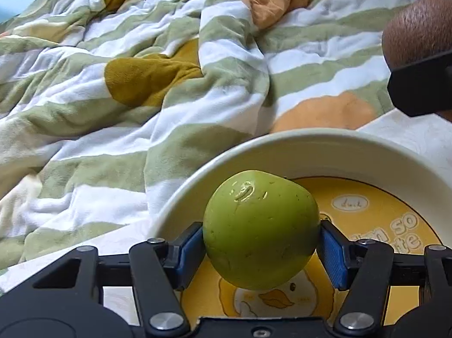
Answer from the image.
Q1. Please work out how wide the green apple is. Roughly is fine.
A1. 5 centimeters

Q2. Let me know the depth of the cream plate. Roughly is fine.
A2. 19 centimeters

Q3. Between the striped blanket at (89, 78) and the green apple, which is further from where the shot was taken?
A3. the striped blanket

